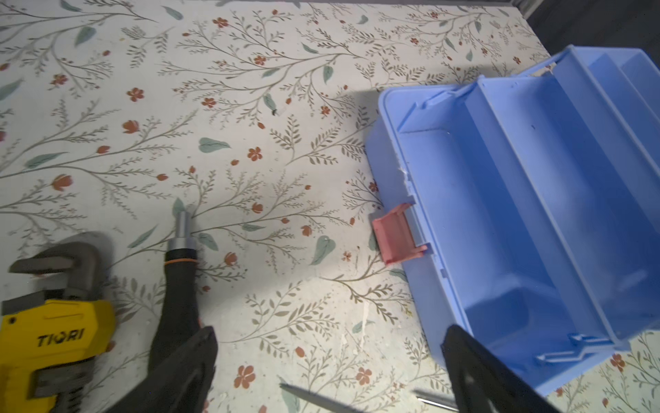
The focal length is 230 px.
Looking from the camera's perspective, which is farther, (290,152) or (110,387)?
(290,152)

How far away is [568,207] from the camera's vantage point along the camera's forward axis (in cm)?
23.0

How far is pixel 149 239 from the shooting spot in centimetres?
21.2

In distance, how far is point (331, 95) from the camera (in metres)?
0.313

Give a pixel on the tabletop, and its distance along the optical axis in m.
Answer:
(250,107), 0.280 m

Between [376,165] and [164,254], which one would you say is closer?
[164,254]

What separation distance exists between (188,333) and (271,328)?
0.066 m

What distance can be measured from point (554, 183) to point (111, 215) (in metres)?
0.433

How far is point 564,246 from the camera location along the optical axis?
18.7 centimetres

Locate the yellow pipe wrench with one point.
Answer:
[53, 332]

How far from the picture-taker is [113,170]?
22.5 centimetres

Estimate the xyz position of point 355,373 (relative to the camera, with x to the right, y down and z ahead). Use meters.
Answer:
(0.023, 0.143, 0.212)

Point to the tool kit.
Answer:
(500, 214)

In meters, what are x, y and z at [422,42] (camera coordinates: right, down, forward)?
(0.155, -0.259, 0.391)

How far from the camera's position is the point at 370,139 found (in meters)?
0.274

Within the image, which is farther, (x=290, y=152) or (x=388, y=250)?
(x=290, y=152)

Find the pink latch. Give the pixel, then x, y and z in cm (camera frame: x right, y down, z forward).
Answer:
(396, 234), at (6.6, 2.6, 23.3)

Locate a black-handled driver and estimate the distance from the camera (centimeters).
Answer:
[179, 286], 18.5 centimeters

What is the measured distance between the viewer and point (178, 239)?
19.9 cm

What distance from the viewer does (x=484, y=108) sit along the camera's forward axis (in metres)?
0.230

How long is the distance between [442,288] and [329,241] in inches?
4.45

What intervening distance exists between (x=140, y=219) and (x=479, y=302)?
357 mm
